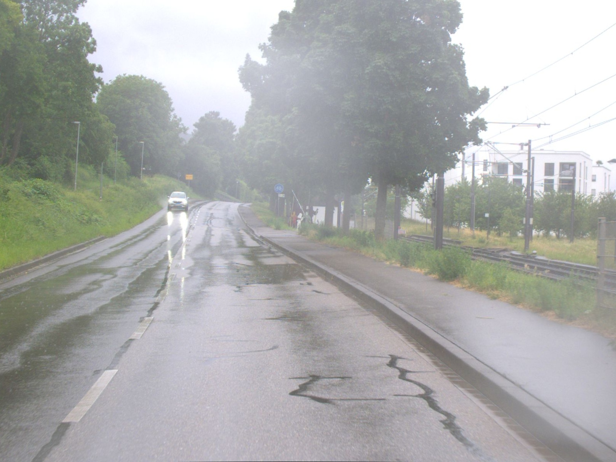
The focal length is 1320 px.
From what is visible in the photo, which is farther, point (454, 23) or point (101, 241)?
point (101, 241)

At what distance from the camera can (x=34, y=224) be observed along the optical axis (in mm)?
41115

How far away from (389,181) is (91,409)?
3639 centimetres

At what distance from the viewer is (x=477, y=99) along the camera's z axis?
139 feet

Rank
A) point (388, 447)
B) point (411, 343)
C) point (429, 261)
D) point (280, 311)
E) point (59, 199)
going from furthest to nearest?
point (59, 199), point (429, 261), point (280, 311), point (411, 343), point (388, 447)

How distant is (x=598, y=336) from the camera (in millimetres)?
14818

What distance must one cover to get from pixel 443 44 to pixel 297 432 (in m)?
34.6

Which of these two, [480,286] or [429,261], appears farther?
[429,261]

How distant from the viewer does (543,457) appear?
841 cm

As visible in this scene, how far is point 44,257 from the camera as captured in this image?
108ft

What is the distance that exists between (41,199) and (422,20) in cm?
1727

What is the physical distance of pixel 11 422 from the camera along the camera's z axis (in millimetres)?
9307

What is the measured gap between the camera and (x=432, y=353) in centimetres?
1439

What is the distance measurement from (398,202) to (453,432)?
35527 millimetres

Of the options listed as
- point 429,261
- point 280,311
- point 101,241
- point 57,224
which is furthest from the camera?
point 101,241

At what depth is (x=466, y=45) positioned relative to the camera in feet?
145

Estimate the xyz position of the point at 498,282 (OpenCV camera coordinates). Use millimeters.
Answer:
(3197, 848, 22160)

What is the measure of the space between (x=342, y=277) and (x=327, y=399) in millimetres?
17655

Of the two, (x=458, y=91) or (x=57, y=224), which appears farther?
(x=57, y=224)

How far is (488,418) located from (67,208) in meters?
45.8

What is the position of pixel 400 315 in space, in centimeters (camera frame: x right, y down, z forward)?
(126, 113, 1784)

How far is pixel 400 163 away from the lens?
43360mm

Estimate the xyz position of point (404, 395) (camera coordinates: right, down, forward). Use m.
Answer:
(0.80, 1.36, 10.99)
